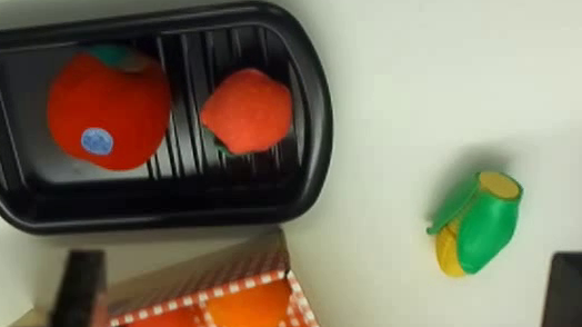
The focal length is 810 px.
Give a pixel on a black tray, and its distance along the optical axis in inches. Format: JSON
Answer: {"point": [29, 157], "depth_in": 23}
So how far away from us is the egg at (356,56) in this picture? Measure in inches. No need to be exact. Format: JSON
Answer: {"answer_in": null}
